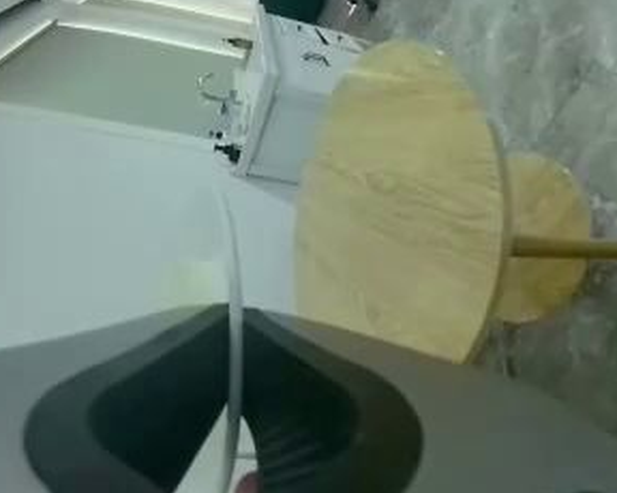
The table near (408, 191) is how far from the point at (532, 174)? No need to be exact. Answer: 45 cm
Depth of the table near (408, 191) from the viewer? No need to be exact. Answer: 41 cm
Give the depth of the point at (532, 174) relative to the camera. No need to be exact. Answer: 66 cm
